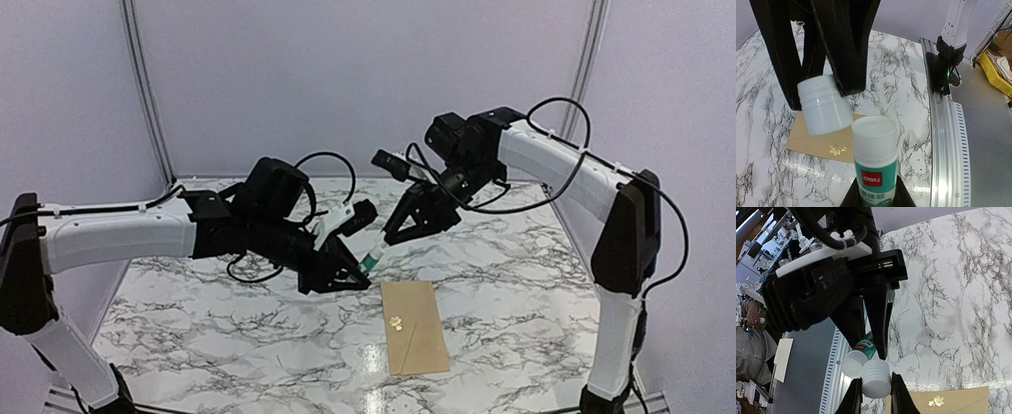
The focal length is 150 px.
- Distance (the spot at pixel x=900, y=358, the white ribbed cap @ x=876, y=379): 0.269 metres
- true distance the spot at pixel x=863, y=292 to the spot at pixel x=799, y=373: 0.543 metres
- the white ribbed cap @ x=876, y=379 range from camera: 0.082 metres
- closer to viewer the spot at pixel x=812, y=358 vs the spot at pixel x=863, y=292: the spot at pixel x=863, y=292
